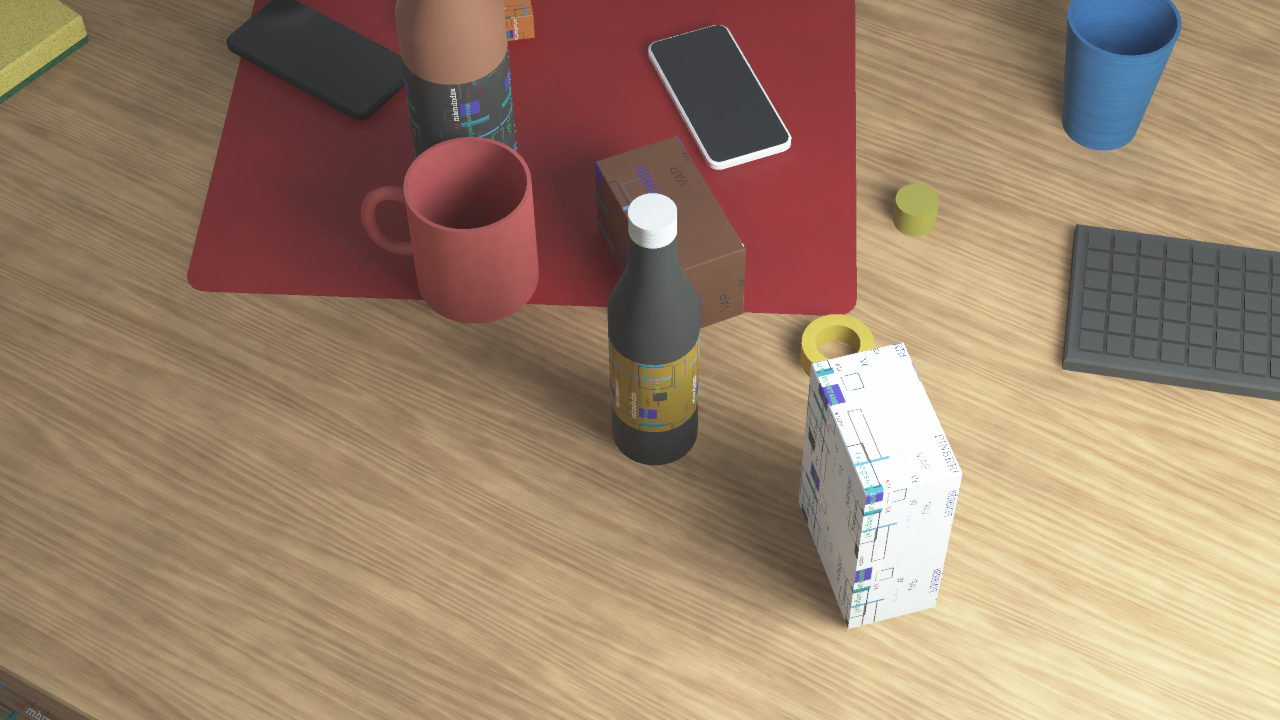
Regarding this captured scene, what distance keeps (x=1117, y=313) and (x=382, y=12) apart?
0.65 m

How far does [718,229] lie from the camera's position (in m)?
1.45

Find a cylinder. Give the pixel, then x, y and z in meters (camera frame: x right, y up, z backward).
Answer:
(915, 210), at (0.205, 0.111, -1.528)

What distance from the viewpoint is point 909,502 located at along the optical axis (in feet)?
4.05

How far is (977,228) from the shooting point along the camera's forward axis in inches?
60.93

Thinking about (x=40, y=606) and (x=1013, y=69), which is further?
(x=1013, y=69)

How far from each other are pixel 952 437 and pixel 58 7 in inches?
31.49

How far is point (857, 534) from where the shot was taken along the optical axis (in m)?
1.26

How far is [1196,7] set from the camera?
1.69 meters

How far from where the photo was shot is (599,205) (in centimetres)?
152.3

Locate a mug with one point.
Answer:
[466, 199]

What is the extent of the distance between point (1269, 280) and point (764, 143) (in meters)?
0.39

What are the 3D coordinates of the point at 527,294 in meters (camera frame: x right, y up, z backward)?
(-0.082, 0.048, -1.504)

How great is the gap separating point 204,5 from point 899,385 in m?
0.75

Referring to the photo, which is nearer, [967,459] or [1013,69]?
[967,459]

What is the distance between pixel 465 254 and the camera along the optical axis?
1.44 meters

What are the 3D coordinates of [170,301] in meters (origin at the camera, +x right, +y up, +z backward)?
(-0.345, 0.043, -1.514)

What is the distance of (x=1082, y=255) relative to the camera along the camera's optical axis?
1.51 m
